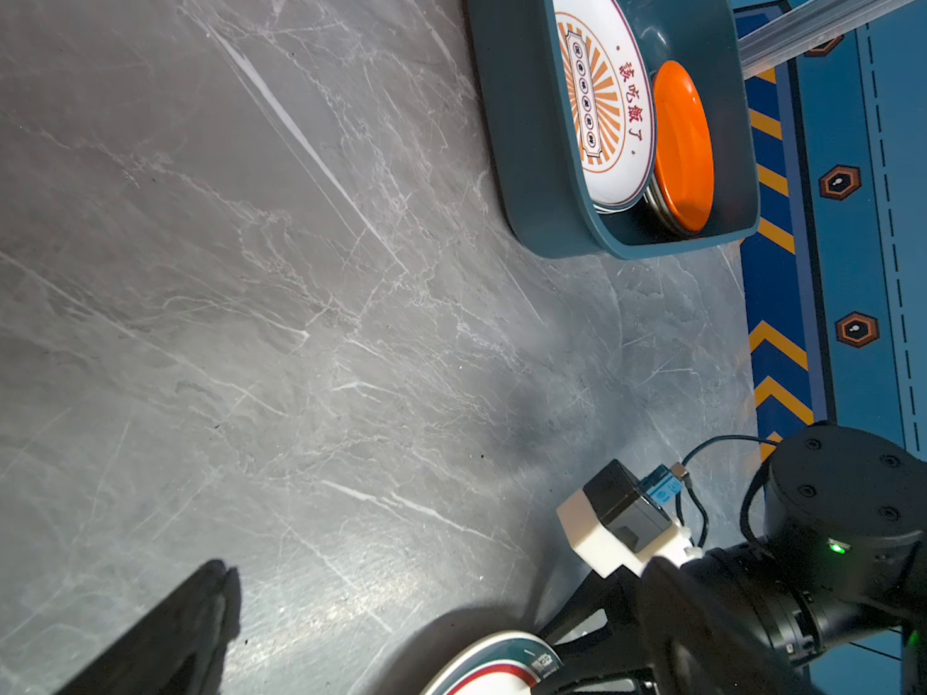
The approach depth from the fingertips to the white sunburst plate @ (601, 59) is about 34.1 cm.
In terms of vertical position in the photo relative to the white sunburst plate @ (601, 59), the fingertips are further down.
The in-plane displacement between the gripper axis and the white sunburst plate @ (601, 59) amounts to 13.8 cm right and 12.6 cm up.
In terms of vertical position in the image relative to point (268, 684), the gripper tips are further up.
